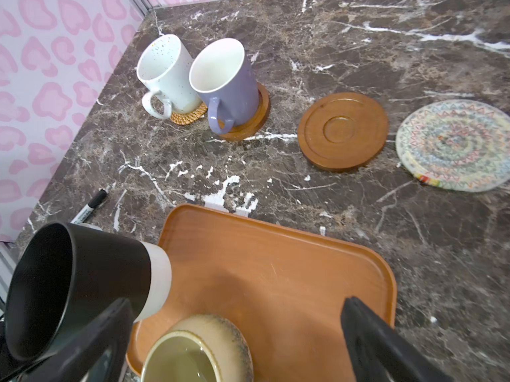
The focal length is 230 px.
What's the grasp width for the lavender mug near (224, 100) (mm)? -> around 81 millimetres
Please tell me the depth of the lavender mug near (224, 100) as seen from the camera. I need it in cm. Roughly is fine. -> around 31 centimetres
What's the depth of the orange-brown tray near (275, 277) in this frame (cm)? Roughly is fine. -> around 28 centimetres
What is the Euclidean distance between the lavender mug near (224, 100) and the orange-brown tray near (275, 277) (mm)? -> around 228 millimetres
